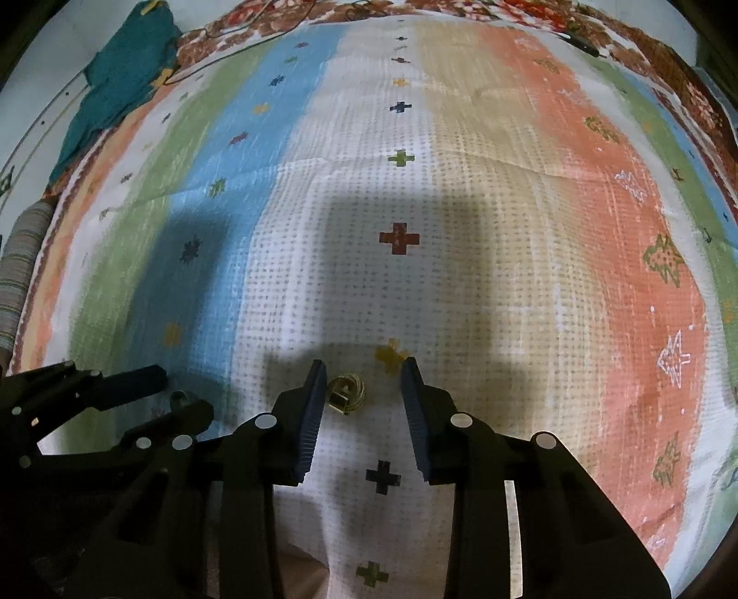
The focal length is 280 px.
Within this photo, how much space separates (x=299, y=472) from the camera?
0.212 feet

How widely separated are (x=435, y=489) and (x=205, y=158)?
0.30m

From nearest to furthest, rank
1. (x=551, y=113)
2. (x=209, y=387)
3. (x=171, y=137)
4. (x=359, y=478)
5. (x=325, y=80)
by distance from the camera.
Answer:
1. (x=359, y=478)
2. (x=209, y=387)
3. (x=551, y=113)
4. (x=325, y=80)
5. (x=171, y=137)

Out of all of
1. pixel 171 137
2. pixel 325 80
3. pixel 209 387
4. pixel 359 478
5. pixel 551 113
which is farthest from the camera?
pixel 171 137

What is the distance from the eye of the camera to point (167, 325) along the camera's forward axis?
0.15m

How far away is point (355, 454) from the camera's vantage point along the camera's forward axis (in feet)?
0.37

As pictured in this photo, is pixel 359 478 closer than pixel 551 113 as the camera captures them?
Yes

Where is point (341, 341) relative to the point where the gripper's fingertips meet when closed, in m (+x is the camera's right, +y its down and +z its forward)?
(-0.014, -0.018, 0.002)

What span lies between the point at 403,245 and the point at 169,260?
16.9cm

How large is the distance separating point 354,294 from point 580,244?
0.13 m

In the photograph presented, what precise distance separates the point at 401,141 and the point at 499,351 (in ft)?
0.47

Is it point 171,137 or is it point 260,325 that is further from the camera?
point 171,137

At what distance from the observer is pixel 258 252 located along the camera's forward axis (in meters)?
0.15

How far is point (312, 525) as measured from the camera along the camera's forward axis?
0.340ft

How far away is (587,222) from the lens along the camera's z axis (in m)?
0.13

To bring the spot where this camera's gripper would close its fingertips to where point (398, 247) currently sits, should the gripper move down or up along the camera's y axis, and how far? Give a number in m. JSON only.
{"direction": "up", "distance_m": 0.064}

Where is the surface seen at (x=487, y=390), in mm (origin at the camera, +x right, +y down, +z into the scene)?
(53, 40, 114)

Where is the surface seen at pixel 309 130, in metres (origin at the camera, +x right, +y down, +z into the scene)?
(-0.046, -0.132, 0.188)

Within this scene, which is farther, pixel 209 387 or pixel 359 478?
pixel 209 387

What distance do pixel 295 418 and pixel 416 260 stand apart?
0.303ft

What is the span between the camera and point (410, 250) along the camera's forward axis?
0.14 metres

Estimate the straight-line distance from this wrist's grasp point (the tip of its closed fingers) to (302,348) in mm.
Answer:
35

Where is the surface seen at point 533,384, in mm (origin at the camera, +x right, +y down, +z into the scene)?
(76, 38, 111)

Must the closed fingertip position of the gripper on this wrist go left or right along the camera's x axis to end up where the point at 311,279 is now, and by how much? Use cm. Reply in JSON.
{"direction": "left", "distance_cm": 3.0}

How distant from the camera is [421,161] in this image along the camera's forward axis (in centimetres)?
15.8

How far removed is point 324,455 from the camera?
115 millimetres

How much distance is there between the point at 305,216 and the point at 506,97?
206 millimetres
